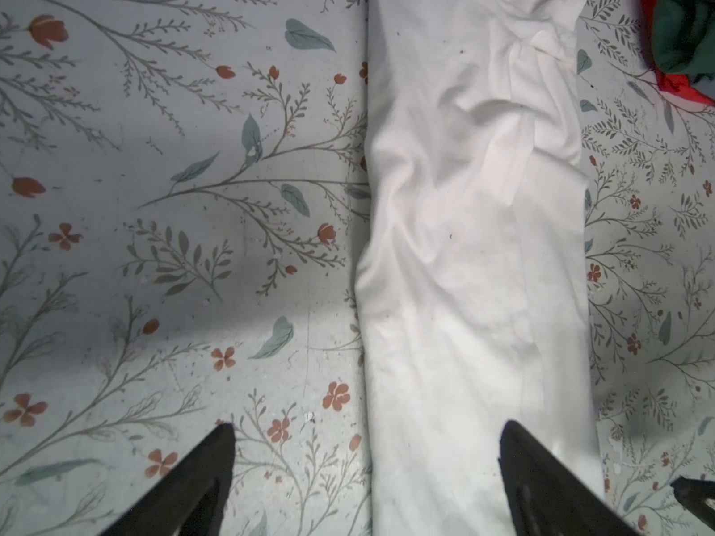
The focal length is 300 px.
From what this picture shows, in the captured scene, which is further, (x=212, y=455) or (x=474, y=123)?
(x=474, y=123)

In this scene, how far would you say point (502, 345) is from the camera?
0.216 metres

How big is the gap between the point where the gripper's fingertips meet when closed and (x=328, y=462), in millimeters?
106

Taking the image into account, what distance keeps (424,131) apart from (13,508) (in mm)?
273

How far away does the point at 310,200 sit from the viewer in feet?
0.618

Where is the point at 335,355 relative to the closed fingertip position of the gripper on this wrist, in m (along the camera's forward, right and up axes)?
(0.093, -0.015, 0.000)

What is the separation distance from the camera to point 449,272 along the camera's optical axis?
8.47 inches

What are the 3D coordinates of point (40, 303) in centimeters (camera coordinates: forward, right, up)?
(14.6, -14.8, -1.6)

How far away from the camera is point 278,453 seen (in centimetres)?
17.2

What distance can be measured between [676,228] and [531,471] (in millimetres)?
372

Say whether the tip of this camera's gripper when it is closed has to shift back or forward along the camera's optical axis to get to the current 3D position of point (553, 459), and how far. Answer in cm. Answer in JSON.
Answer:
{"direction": "back", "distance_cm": 1.9}

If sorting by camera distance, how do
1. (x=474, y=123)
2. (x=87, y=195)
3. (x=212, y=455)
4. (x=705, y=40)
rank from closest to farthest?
(x=212, y=455)
(x=87, y=195)
(x=474, y=123)
(x=705, y=40)

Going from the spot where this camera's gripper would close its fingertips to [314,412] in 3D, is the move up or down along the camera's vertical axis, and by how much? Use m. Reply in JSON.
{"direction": "down", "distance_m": 0.030}

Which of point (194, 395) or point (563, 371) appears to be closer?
point (194, 395)

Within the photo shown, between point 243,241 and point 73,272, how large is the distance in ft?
0.256

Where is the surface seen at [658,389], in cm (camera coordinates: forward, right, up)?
(27.3, 28.3, -10.7)

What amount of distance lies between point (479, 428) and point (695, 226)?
0.329 metres

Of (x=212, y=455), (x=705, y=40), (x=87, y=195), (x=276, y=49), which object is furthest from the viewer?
(x=705, y=40)

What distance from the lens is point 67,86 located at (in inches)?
6.10

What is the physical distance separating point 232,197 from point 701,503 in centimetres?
37.0

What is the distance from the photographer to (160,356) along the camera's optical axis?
0.519 ft

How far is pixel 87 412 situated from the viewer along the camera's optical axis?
0.148 metres

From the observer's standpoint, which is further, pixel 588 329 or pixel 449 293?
pixel 588 329

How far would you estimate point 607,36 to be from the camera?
0.288m

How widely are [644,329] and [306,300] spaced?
0.316 meters

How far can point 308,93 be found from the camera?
0.633 feet

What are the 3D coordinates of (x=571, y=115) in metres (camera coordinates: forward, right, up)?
(0.255, 0.186, 0.124)
